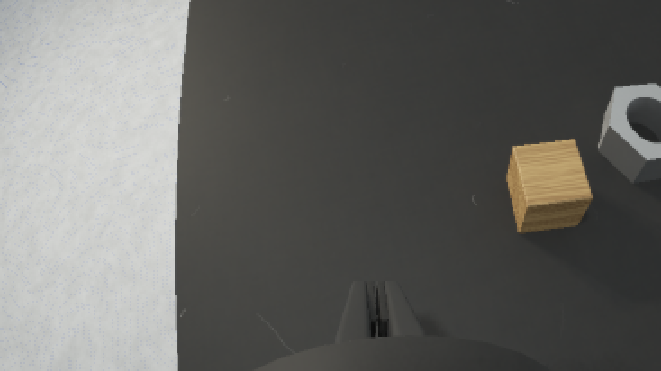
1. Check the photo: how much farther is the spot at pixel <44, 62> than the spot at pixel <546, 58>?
169.6 centimeters
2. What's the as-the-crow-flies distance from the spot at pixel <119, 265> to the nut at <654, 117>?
137.4 centimeters
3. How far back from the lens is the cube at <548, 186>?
17.1 centimeters
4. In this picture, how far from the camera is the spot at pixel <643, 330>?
16.0 centimeters
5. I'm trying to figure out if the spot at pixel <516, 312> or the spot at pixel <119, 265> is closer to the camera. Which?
The spot at pixel <516, 312>
